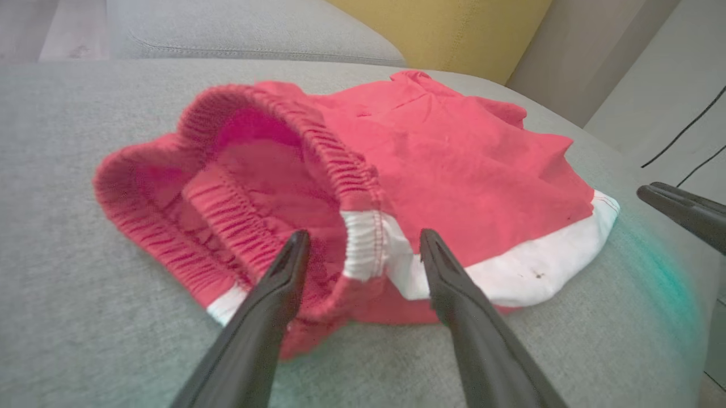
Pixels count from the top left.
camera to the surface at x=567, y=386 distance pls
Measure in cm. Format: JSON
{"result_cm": 13}
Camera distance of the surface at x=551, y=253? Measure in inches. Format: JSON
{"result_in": 6}
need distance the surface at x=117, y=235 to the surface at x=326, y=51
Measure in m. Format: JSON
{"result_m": 0.51}
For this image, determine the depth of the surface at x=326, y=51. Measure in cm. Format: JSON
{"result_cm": 51}
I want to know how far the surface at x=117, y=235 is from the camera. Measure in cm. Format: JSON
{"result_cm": 11}
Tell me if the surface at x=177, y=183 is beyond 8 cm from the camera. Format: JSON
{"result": true}
